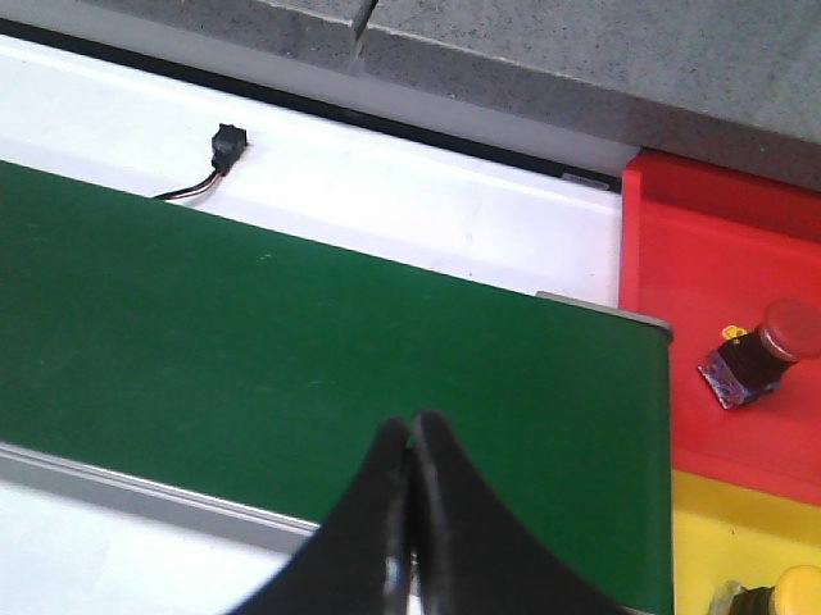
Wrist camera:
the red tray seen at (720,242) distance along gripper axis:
14.7 inches.
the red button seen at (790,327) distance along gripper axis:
8.9 inches.
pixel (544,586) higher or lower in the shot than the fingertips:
Lower.
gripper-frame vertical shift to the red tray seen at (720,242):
Down by 2.5 inches.
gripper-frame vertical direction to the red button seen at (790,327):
Down.
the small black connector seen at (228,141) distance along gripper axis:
15.0 inches.
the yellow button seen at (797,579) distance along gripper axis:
4.6 inches.
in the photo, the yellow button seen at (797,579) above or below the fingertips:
Below.
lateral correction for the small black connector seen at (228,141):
Left by 5.4 inches.
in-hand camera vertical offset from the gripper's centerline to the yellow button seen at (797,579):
Down by 5.6 inches.
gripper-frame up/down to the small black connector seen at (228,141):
Up by 0.4 inches.
